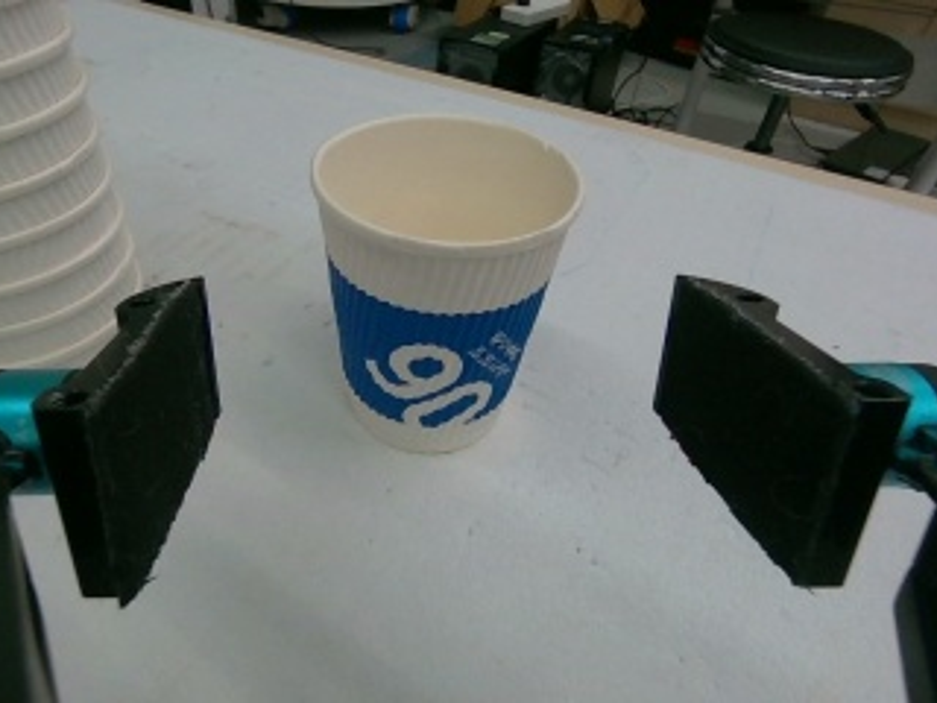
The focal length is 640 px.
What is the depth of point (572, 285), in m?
0.297
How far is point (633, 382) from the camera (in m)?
0.249
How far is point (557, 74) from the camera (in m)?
1.736
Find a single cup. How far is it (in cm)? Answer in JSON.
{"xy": [446, 279], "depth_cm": 15.9}
